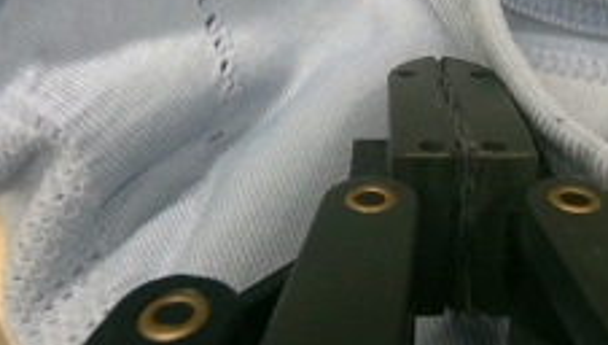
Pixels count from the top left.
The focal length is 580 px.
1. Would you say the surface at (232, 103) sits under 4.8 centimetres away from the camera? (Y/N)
N
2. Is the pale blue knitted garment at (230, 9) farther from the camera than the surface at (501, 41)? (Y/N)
Y
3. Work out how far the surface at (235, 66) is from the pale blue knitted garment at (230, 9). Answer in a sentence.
From the surface at (235, 66) to the pale blue knitted garment at (230, 9) it is 1.4 centimetres.
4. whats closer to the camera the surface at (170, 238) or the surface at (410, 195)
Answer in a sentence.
Of the surface at (170, 238) and the surface at (410, 195), the camera is closer to the surface at (410, 195).
